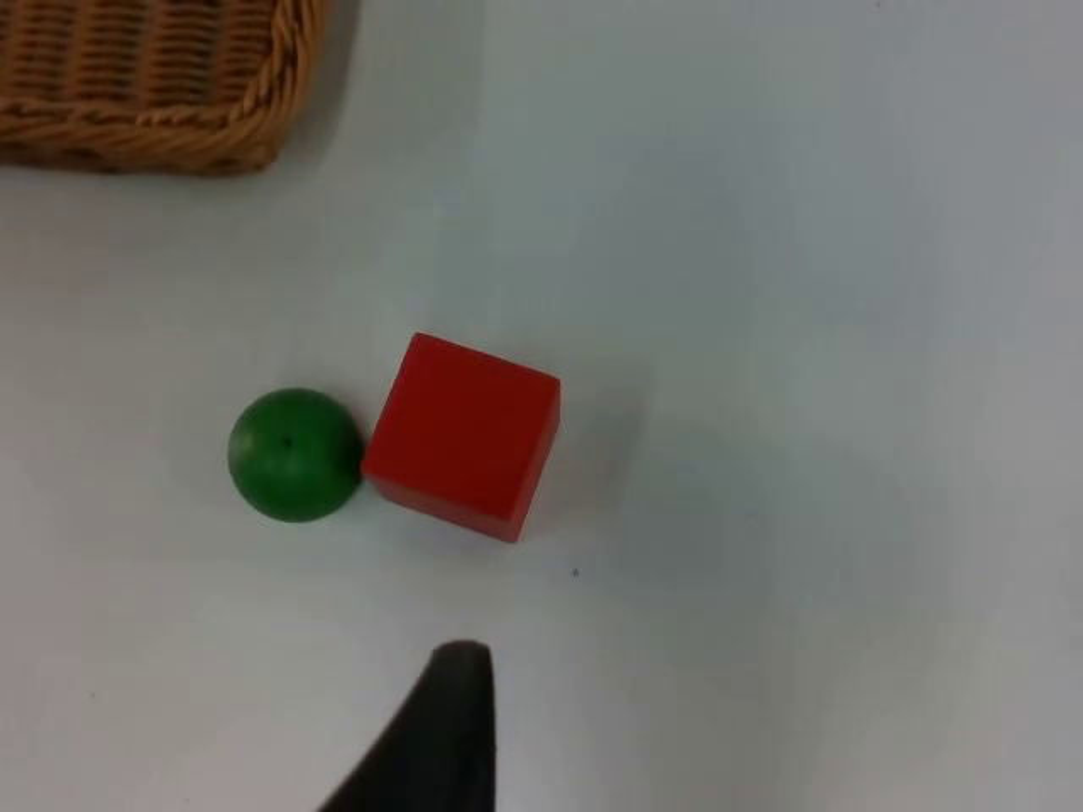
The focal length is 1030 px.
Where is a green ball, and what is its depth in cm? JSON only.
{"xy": [296, 454], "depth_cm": 32.7}
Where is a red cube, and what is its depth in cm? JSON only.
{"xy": [461, 433], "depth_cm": 32.0}
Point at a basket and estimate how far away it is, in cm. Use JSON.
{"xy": [154, 87], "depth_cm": 39.4}
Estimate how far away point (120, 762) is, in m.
0.34
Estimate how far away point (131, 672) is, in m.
0.35
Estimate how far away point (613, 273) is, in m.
0.39
